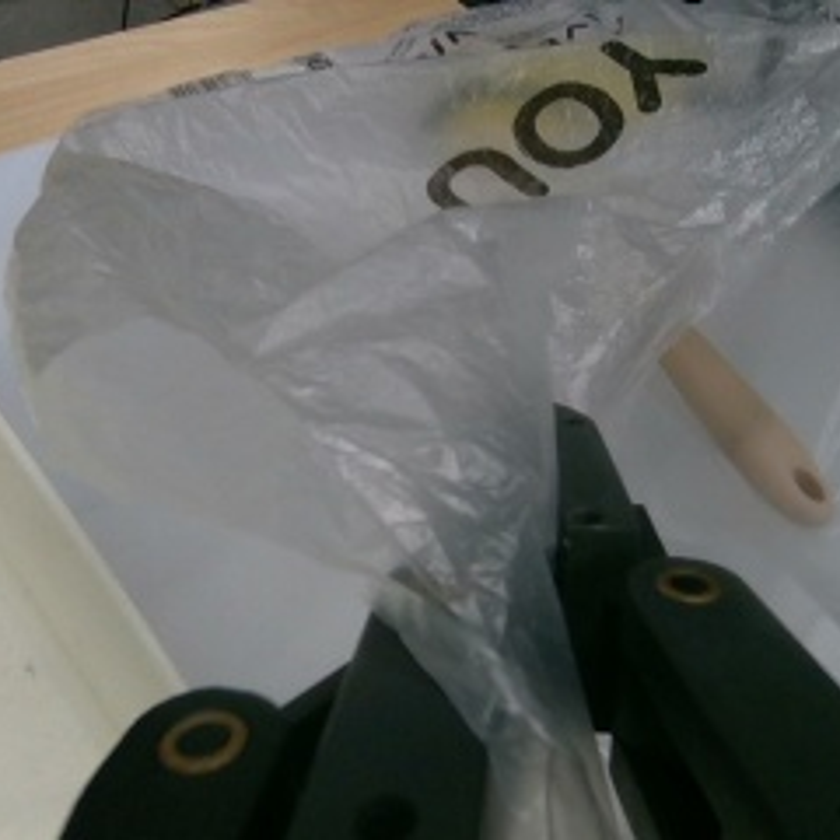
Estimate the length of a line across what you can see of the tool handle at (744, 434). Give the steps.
True size ≈ 2.6 cm
Endpoints: (725, 453), (772, 410)
Apparent size = √((772 − 725)² + (453 − 410)²) = 64 px
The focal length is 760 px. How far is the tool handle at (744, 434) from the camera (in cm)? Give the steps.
Depth = focal length × true size / apparent size = 760 × 2.6 / 64 = 30.9 cm
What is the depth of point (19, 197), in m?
0.323
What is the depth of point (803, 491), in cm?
31.8
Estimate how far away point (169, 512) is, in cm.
25.8
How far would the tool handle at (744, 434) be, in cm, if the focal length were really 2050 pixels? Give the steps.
Depth = focal length × true size / apparent size = 2050 × 2.6 / 64 = 83.3 cm
